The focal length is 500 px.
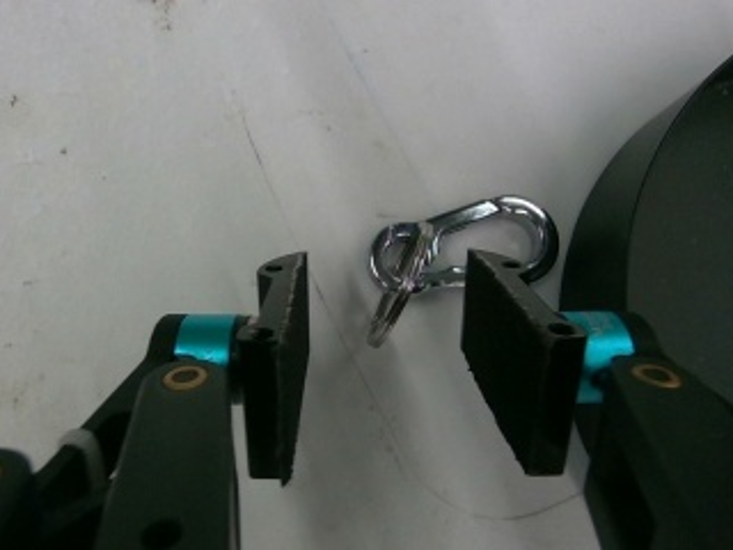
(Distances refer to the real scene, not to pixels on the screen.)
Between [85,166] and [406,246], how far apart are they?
8.6cm

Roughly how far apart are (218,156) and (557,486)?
4.65 inches

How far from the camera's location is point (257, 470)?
0.07 m

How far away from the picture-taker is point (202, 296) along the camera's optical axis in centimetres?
12.2

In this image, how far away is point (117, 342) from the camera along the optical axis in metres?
0.12

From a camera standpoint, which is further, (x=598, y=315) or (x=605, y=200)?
(x=605, y=200)

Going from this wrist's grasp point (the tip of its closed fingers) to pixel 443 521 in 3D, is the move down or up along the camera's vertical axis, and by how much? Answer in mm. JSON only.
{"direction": "down", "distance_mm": 52}

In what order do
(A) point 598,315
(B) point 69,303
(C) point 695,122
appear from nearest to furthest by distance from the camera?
(A) point 598,315
(B) point 69,303
(C) point 695,122

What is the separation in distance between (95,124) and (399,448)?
114 mm

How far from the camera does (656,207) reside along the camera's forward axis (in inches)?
5.34

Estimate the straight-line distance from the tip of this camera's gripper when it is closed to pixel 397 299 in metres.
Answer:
0.01

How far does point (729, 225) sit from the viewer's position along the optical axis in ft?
0.45

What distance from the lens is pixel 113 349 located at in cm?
11.9

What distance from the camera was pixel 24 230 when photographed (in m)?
0.12

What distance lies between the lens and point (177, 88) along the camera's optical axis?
0.13 meters

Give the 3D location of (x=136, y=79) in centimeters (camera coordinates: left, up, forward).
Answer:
(6.2, 5.3, 13.0)

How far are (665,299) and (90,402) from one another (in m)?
0.15

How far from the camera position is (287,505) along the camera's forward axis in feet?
0.38

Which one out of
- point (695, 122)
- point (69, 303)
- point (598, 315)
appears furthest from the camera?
point (695, 122)

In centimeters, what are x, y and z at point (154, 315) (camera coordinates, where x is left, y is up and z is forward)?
(5.3, -1.0, 12.0)

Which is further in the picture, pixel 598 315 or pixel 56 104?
pixel 56 104

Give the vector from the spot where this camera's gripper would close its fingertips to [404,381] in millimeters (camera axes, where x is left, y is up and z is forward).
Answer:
(-7, -20, 11)

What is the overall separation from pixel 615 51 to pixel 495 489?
12.2cm

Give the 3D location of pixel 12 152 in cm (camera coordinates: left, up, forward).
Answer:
(9.3, 3.2, 12.4)

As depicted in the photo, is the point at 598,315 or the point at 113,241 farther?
the point at 113,241

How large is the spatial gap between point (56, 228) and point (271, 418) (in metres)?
0.09

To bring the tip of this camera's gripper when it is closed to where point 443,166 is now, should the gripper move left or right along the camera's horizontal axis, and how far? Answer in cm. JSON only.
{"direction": "right", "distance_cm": 1.8}
